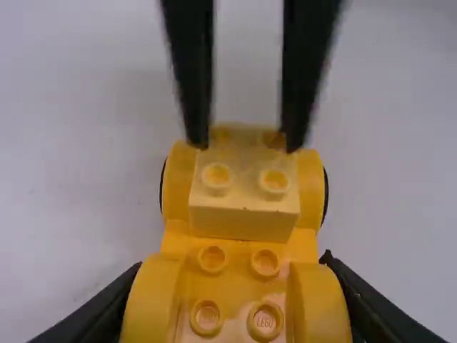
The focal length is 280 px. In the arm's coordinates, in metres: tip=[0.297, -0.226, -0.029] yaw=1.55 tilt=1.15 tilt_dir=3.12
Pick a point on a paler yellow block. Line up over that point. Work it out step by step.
Paler yellow block: at (245, 224)
Spot straight below the gripper: (236, 275)
Error right in the image ≈ 0.003 m
Error up in the image ≈ 0.008 m
Image right, in the arm's axes = (cos(yaw), sin(yaw)) = (cos(1.55), sin(1.55)) = (0.021, 1.000)
Image up, in the arm's axes = (-sin(yaw), cos(yaw)) = (-1.000, 0.021)
Move = error right · image right + error up · image up = 0.003 · (0.021, 1.000) + 0.008 · (-1.000, 0.021) = (-0.008, 0.003) m
New position = tip + move = (0.297, -0.226) + (-0.008, 0.003) = (0.289, -0.223) m
Distance to move = √((-0.008)² + 0.003²) = 0.009 m
Lined up already (within 0.02 m)? 0.009 < 0.02, so yes
